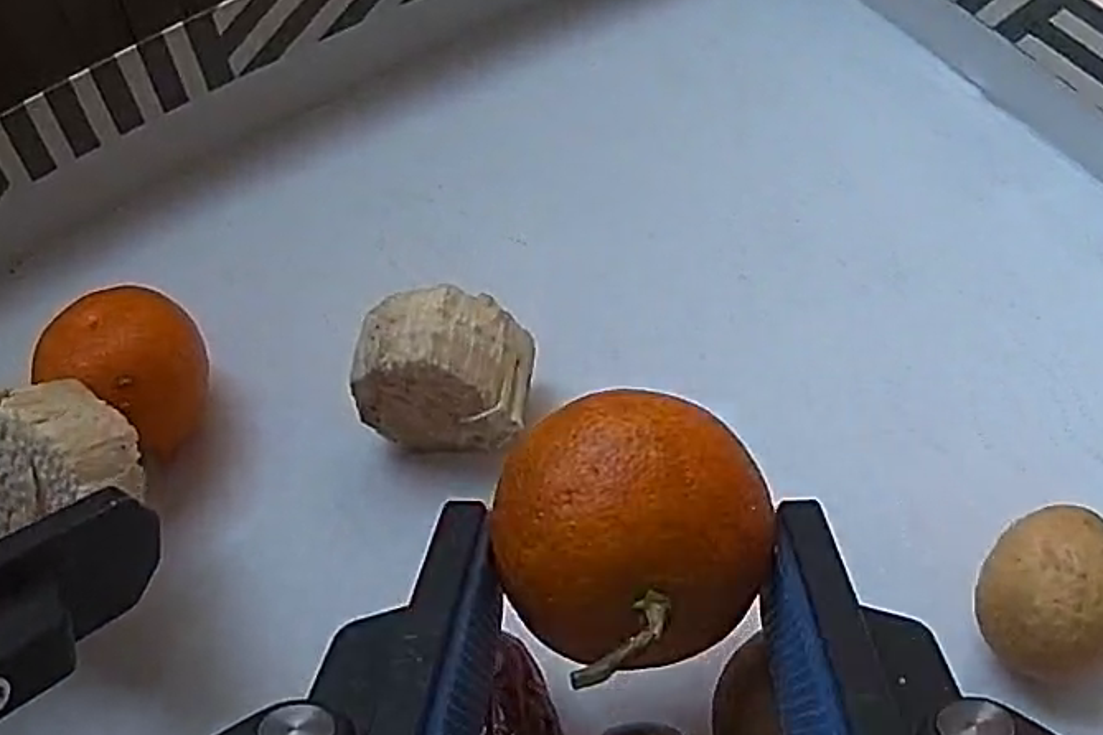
Cutting a taut straight cable from the camera to each object, which object, the round orange located at <632, 528> or the loose orange located at <124, 363>, gets the shorter cable?
Answer:
The round orange
Reading the image from its right edge, does the round orange located at <632, 528> come later than the loose orange located at <124, 363>?
Answer:
No
If this shot were printed on clear film and looked at from the front, would the loose orange located at <124, 363> appear on the left or right of the round orange located at <632, 528>?
Answer:
Left
Which of the round orange located at <632, 528> or the loose orange located at <124, 363> would a wiper moving upward from the image's bottom border reach sooner?
Answer:
The round orange
